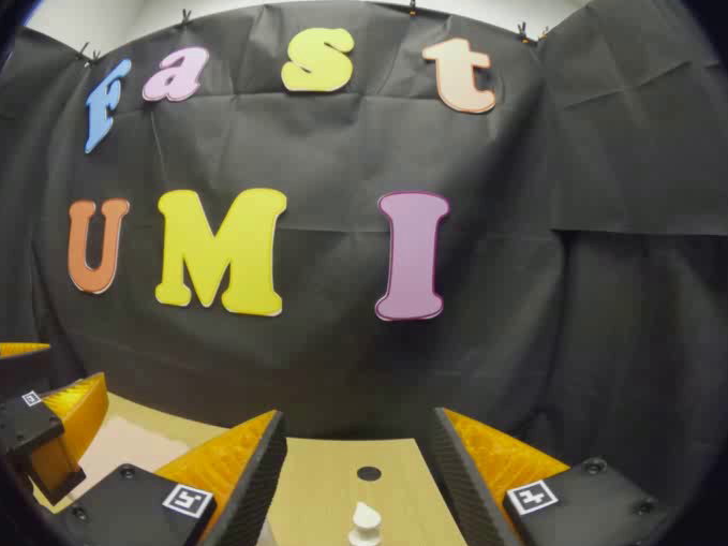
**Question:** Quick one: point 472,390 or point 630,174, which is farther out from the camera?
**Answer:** Out of point 630,174 and point 472,390, the one further from the camera is point 472,390.

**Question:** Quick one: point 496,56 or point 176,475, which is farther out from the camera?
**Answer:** Out of point 176,475 and point 496,56, the one further from the camera is point 496,56.

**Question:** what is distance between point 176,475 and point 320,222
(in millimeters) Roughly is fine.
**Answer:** Measured point to point, point 176,475 and point 320,222 are 689 millimetres apart.

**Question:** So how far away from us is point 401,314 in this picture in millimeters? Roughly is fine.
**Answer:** Along the camera's viewing axis, point 401,314 is 742 millimetres out.

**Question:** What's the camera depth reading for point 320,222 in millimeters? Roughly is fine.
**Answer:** The estimated depth of point 320,222 from the camera is 740 millimetres.

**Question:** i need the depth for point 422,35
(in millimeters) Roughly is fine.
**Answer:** Relative to the camera, point 422,35 sits at a depth of 766 millimetres.

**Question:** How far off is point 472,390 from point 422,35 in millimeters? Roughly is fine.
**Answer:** The distance of point 422,35 from point 472,390 is about 1075 millimetres.

